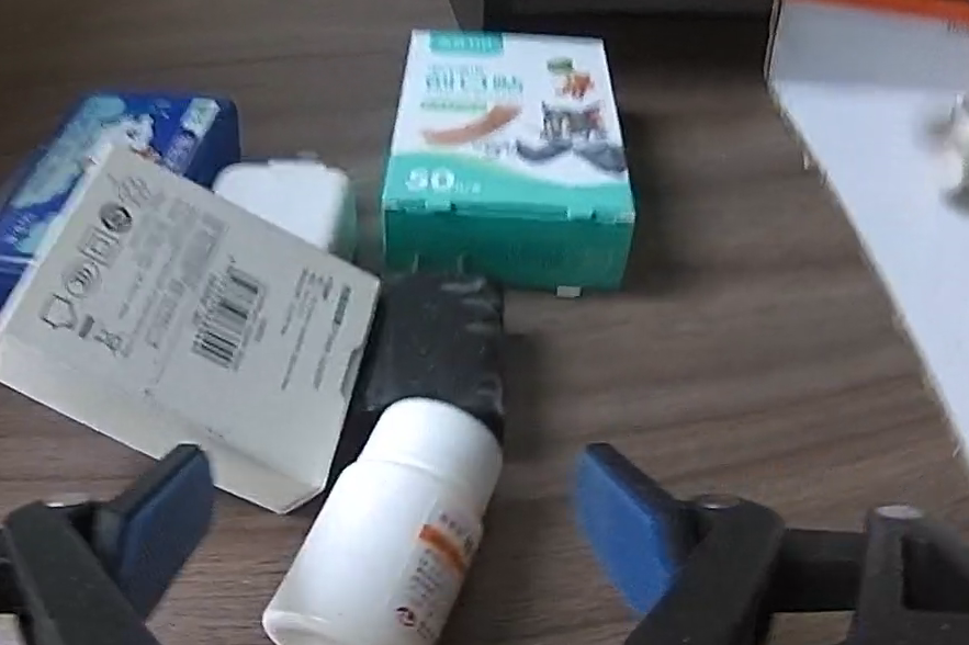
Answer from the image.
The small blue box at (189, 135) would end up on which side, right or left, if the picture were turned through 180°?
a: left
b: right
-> b
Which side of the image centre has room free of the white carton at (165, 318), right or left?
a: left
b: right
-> b
